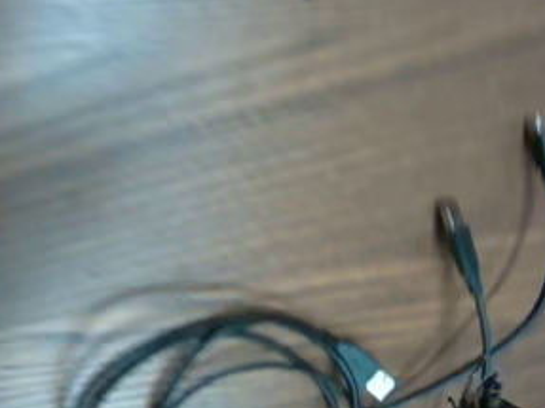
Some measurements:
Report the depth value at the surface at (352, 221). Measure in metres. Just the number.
0.331
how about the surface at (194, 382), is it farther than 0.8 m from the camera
No
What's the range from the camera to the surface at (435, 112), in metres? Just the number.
0.336
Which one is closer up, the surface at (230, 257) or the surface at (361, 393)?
surface at (230, 257)
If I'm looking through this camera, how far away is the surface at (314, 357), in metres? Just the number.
0.342
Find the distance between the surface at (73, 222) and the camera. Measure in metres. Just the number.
0.270
